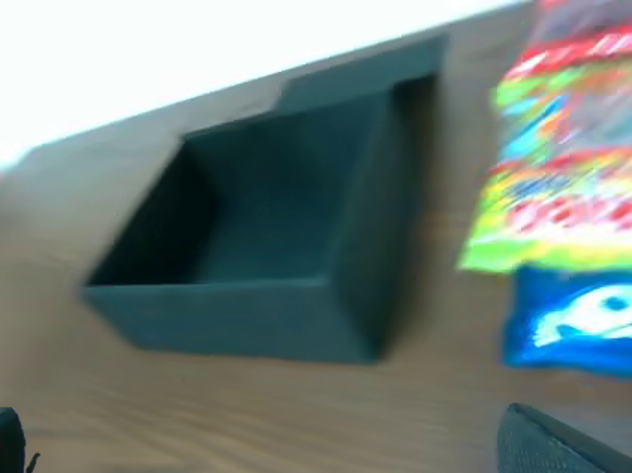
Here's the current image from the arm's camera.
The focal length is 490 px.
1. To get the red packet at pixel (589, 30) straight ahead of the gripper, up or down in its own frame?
up
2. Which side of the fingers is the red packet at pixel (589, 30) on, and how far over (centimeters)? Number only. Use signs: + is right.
24.9
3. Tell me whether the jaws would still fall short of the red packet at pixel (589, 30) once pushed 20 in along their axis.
no
